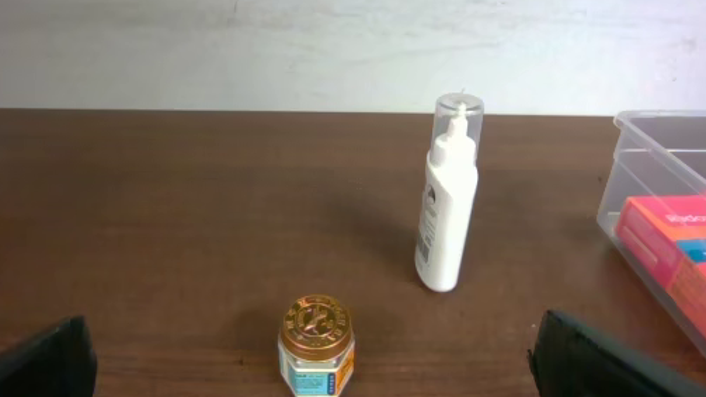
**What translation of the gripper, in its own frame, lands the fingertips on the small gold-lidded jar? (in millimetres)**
3 mm to the left, 118 mm down and 112 mm forward.

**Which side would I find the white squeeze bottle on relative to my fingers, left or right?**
Right.

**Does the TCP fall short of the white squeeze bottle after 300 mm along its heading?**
Nope.

